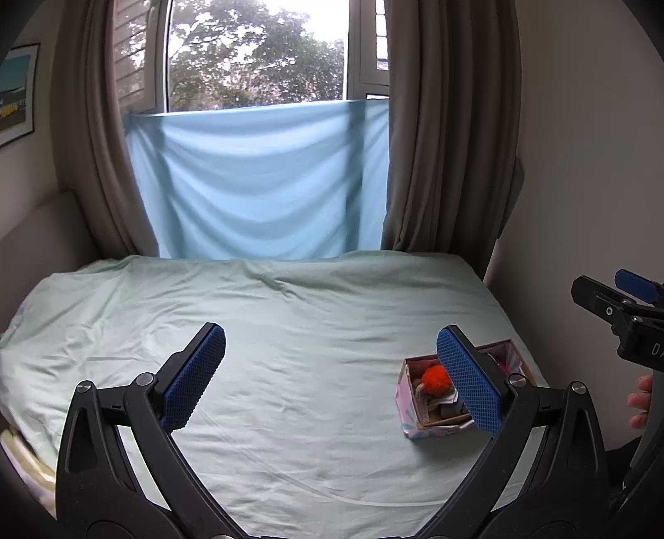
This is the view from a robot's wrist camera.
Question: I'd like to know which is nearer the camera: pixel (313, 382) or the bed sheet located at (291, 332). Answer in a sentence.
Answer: I'd say pixel (313, 382).

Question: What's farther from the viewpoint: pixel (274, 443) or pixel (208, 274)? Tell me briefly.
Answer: Pixel (208, 274), by depth.

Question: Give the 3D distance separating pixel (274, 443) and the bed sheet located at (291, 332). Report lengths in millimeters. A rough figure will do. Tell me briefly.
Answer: About 340mm, straight-line.

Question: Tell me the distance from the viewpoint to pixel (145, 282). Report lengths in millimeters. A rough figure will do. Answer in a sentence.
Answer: It's roughly 864mm from the lens.

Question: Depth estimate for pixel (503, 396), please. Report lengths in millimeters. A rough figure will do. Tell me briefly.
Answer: 60mm, roughly.

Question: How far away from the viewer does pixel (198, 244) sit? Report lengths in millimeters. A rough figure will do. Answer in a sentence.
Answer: It's about 1220mm away.

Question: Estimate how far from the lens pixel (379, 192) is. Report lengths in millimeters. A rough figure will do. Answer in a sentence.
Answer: I'd estimate 1142mm.

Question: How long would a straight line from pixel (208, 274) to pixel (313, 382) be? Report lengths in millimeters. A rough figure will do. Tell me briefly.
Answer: 622mm or so.

